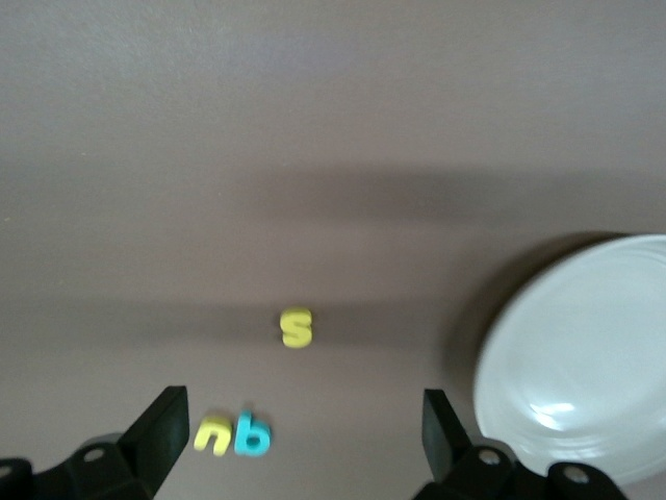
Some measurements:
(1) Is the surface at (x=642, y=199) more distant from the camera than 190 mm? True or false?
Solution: true
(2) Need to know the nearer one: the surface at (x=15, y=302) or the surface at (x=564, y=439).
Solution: Going with the surface at (x=15, y=302).
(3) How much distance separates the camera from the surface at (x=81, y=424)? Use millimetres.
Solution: I'd estimate 278 mm.
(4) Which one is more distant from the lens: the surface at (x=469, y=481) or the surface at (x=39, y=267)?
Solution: It would be the surface at (x=39, y=267).
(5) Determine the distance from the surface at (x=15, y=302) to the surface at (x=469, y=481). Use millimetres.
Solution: Around 276 mm.
